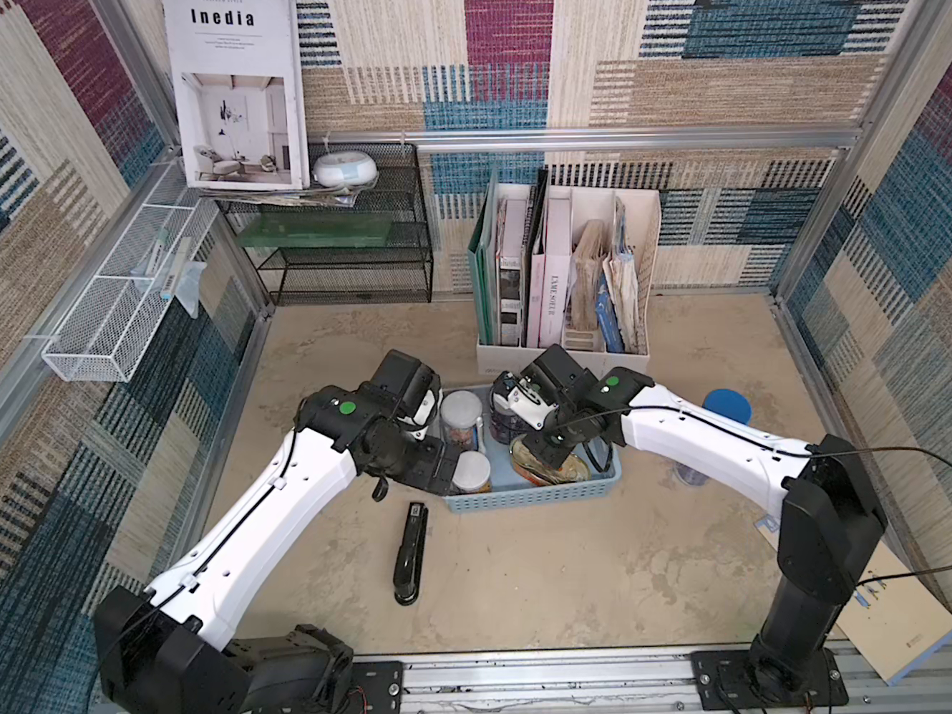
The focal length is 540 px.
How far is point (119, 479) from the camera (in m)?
0.804
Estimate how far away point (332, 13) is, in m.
0.807
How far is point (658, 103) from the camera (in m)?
0.931
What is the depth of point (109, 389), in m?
0.788
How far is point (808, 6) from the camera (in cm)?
81.6
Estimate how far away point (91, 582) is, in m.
0.749
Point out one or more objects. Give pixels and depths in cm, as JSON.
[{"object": "pink book", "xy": [549, 326], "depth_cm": 105.4}, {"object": "white round device", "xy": [340, 169], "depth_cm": 87.1}, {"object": "Inedia white magazine", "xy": [236, 51], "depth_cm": 77.4}, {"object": "black wire shelf", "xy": [358, 230], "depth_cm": 104.8}, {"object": "green folder", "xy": [482, 250], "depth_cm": 86.6}, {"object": "black stapler", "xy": [409, 567], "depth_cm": 81.9}]
